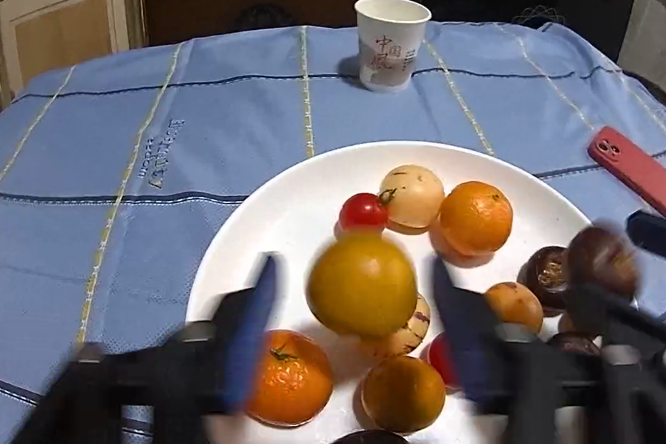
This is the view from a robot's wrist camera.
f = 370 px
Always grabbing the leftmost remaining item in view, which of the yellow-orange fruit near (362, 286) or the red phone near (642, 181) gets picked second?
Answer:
the red phone
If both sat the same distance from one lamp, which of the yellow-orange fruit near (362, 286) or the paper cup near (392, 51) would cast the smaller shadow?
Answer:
the yellow-orange fruit
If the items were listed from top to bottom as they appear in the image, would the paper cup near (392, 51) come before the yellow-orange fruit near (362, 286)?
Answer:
yes
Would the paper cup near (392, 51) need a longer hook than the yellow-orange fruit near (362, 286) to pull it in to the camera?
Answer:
yes
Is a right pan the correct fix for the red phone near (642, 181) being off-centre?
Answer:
yes
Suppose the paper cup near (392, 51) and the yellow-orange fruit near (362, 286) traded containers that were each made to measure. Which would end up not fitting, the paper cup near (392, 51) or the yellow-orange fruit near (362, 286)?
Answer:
the paper cup
